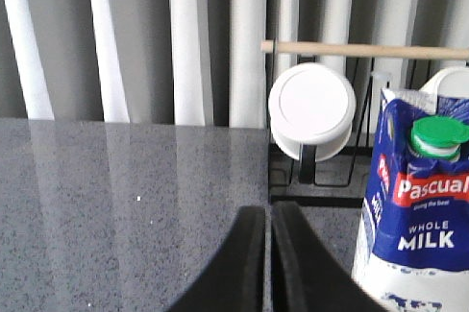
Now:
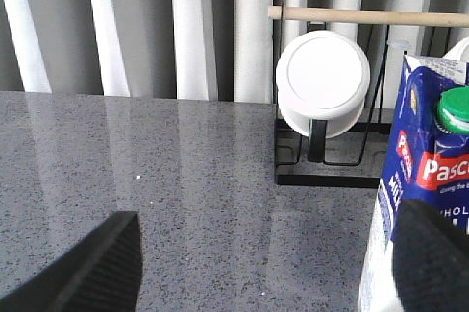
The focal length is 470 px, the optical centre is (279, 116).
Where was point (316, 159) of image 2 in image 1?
[307, 181]
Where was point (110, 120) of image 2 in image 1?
[110, 145]
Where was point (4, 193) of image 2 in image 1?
[11, 214]
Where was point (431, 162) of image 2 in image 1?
[404, 182]
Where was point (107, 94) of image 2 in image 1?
[107, 121]
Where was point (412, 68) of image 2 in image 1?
[388, 100]
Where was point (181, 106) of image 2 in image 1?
[178, 131]
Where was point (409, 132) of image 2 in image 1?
[387, 155]
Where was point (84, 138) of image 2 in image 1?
[86, 162]
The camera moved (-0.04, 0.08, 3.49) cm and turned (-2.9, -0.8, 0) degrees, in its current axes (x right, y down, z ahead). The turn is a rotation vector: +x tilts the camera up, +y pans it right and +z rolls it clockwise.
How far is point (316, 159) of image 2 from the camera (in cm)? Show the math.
In image 1: (307, 181)
Lens distortion: small
Corrected for the turn = (307, 181) rotated by (2.9, 0.8, 0) degrees = (313, 157)
Shift in x = 313 - 316 = -3 px, too small to triangulate
Depth by eye ≈ 45.1 cm
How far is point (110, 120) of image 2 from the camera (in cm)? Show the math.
In image 1: (110, 145)
Lens distortion: small
Corrected for the turn = (110, 145) rotated by (2.9, 0.8, 0) degrees = (118, 121)
Shift in x = 118 - 110 = 8 px, too small to triangulate
Depth by eye ≈ 62.5 cm
